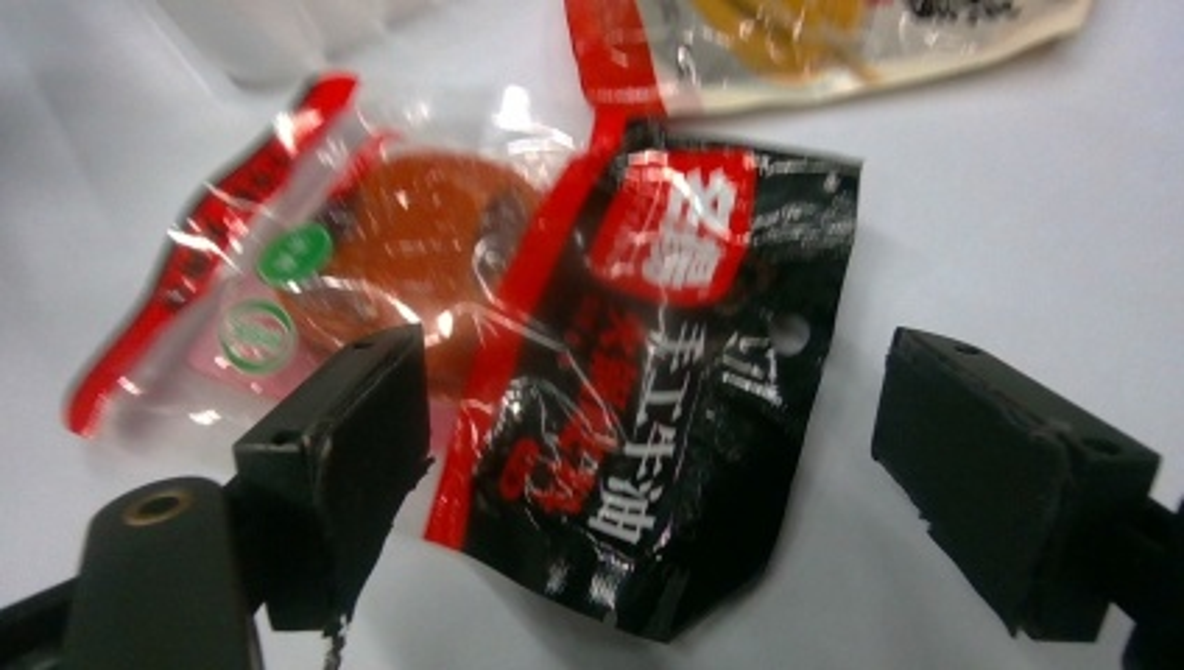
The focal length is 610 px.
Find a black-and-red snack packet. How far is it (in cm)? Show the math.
Pixel: (660, 325)
Endpoints: (481, 326), (807, 414)
Span in pixels = √((807 − 481)² + (414 − 326)²) = 338 px
Actual span ≈ 6.4 cm
Distance = focal length × actual span ÷ span in pixels = 610 × 6.4 ÷ 338 = 11.6 cm
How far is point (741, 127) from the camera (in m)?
0.168
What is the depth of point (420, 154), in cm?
14.8
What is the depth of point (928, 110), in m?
0.166
